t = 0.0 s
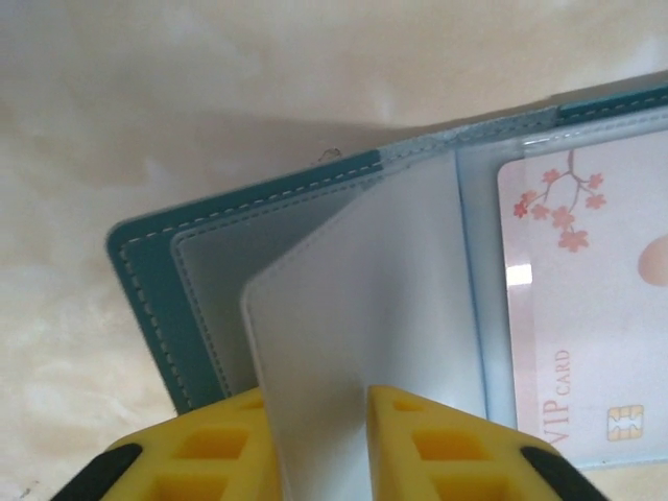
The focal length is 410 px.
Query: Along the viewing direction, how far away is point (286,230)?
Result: Roughly 8.2 centimetres
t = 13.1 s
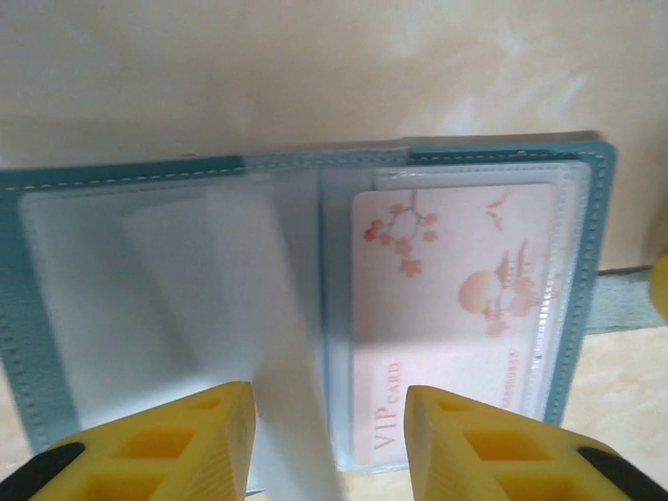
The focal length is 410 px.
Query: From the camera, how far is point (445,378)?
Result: Roughly 12.0 centimetres
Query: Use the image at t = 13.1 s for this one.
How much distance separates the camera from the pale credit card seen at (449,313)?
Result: Roughly 11.3 centimetres
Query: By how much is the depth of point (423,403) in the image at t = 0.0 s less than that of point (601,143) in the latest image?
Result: 3.2 centimetres
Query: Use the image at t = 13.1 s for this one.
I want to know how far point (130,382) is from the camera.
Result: Roughly 11.6 centimetres
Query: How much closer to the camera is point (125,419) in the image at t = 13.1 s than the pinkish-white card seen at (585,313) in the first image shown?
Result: 2.4 centimetres
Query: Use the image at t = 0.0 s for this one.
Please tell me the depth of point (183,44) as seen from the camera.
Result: Roughly 9.2 centimetres
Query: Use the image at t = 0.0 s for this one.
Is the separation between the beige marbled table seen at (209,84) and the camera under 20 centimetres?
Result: Yes
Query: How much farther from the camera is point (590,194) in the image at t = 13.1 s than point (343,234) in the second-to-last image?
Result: 3.1 centimetres
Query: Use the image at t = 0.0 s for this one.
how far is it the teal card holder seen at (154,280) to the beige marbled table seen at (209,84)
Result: Roughly 4.8 centimetres
